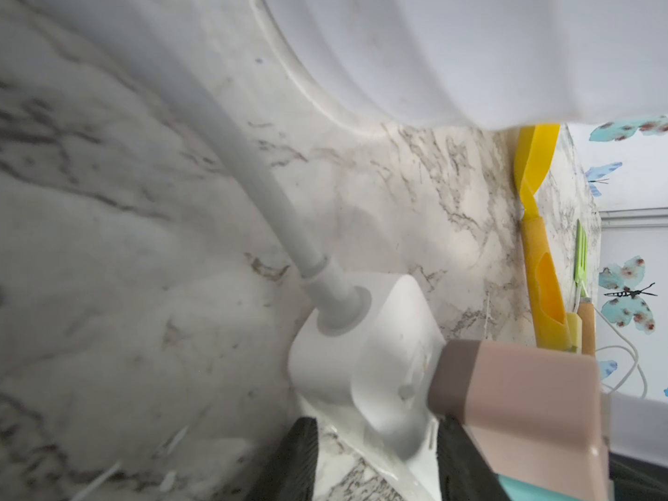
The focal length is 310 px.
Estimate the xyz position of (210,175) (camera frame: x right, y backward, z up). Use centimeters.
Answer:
(-3.0, -8.3, 1.8)

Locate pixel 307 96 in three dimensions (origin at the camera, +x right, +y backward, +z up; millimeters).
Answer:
(-8, -100, 45)

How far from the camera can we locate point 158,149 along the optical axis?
7.6cm

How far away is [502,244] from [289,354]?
183mm

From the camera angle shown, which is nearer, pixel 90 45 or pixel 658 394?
pixel 90 45

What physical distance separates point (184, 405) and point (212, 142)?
2.39 inches

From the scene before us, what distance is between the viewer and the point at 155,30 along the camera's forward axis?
0.246ft

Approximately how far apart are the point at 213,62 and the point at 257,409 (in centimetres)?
8.7

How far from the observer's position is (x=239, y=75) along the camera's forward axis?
8.7 centimetres

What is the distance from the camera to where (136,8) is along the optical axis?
2.86 inches

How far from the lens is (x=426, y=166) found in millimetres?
148

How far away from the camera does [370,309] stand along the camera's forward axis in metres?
0.09

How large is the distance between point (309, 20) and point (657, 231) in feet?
2.82

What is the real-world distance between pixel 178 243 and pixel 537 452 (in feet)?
0.36

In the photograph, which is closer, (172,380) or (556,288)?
(172,380)

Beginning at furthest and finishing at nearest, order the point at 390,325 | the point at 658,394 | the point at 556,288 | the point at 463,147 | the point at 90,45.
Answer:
the point at 658,394 → the point at 556,288 → the point at 463,147 → the point at 390,325 → the point at 90,45

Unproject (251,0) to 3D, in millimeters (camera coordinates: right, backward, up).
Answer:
(-21, -87, 62)

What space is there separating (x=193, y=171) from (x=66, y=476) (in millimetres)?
63

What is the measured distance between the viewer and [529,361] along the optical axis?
0.300ft

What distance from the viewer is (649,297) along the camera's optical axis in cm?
58.0

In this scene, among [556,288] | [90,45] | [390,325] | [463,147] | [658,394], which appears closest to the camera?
[90,45]

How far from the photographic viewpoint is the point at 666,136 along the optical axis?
0.37m

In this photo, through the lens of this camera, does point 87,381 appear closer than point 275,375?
Yes
